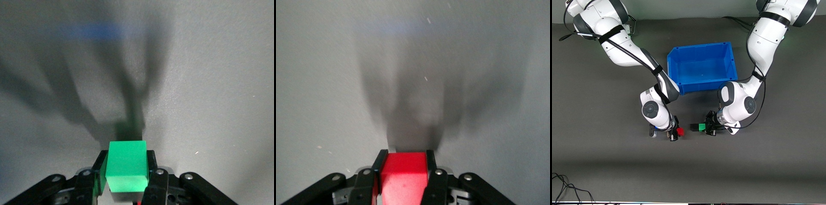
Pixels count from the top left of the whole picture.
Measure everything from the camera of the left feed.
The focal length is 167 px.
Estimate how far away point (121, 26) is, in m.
0.105
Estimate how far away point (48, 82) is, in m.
0.125
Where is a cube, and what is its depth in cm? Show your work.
Position in the image: (126, 165)
Opposite edges: (126, 141), (127, 193)
Span in pixels = sqrt((127 - 126)**2 + (193 - 141)**2) = 52 px
Real span ~ 4.6 cm
Distance = focal length * real span / span in pixels = 167 * 4.6 / 52 = 14.8 cm
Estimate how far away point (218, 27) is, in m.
0.110
